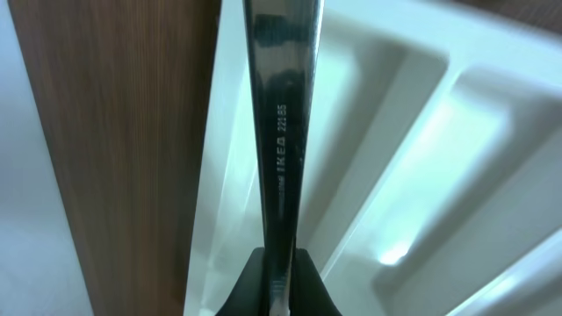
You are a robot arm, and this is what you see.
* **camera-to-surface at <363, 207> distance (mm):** 190
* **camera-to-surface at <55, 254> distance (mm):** 402
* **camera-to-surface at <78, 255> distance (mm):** 452
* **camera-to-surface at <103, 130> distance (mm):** 287
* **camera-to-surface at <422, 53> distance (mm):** 141
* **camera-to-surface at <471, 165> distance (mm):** 202
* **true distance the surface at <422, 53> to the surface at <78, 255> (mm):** 543
